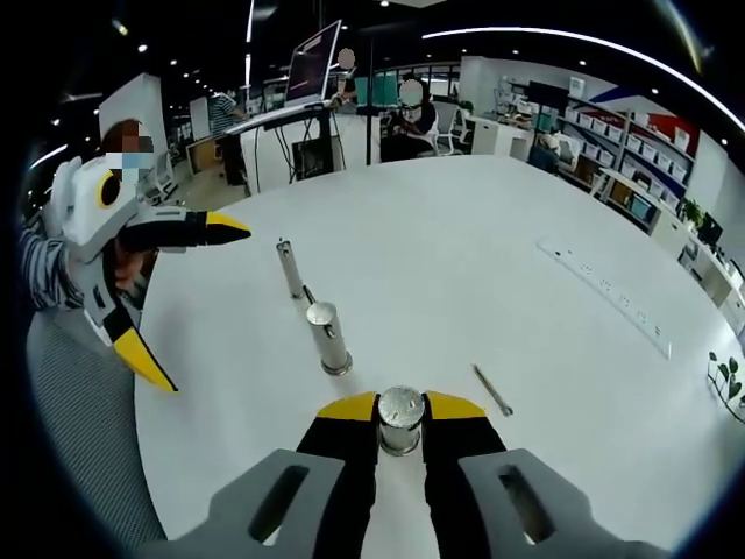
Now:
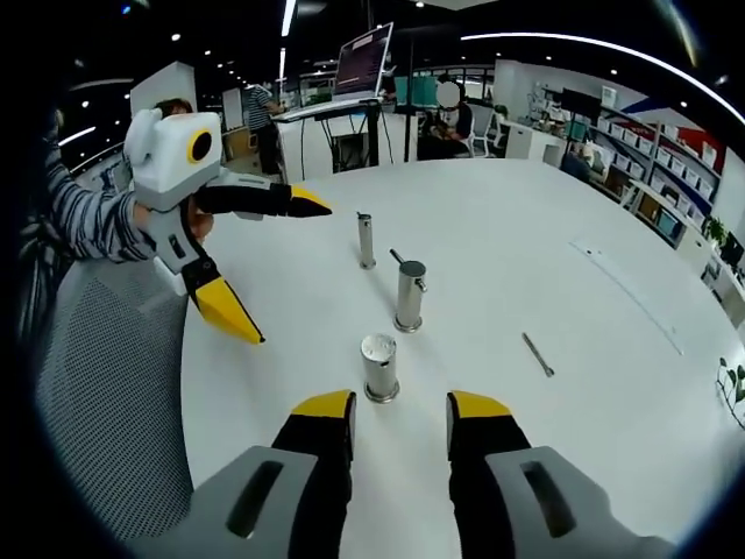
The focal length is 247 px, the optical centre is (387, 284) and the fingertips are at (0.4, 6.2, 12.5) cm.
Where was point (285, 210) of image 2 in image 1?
[205, 238]
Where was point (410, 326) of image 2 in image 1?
[339, 368]
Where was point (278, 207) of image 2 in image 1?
[199, 237]
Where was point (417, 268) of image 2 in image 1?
[326, 311]
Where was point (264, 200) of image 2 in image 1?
[183, 232]
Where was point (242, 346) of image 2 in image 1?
[169, 394]
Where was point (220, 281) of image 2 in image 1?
[132, 332]
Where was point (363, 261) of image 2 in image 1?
[292, 291]
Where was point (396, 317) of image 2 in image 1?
[322, 359]
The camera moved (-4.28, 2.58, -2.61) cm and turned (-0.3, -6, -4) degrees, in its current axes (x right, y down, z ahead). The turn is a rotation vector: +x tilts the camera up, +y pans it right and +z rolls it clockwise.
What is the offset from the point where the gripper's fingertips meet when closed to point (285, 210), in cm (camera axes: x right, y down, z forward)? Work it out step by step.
Match in image 1: (205, 238)
Lens distortion: too large to triangulate
Depth: about 22.4 cm
Right of the camera: about -10.2 cm
Down from the camera: about -7.4 cm
Offset = (right, down, depth) - fingertips = (-10.2, -7.4, 22.4) - (0.4, 6.2, 12.5) = (-10.6, -13.6, 9.9) cm
Between the fingers? no
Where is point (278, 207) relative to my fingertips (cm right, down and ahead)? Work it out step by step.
Match in image 1: (199, 237)
Lens distortion: too large to triangulate
Depth: about 22.0 cm
Right of the camera: about -10.9 cm
Down from the camera: about -7.6 cm
Offset = (right, down, depth) - fingertips = (-10.9, -7.6, 22.0) - (0.4, 6.2, 12.5) = (-11.3, -13.8, 9.5) cm
Between the fingers? no
